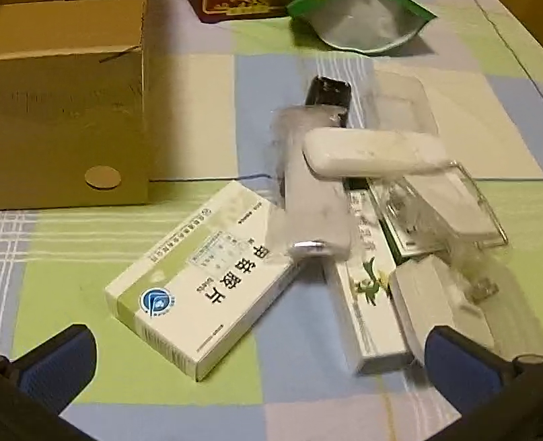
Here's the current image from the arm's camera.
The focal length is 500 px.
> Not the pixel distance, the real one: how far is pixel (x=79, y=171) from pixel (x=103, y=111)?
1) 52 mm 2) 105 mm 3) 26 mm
1
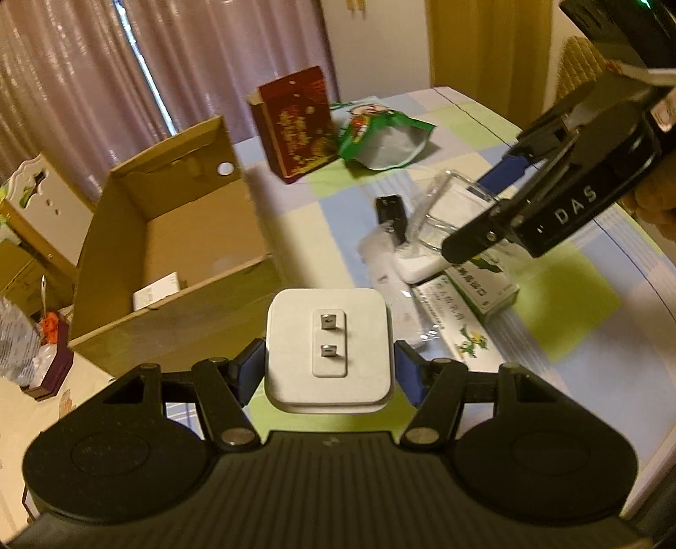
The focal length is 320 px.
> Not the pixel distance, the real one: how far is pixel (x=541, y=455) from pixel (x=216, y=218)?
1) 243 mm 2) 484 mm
2
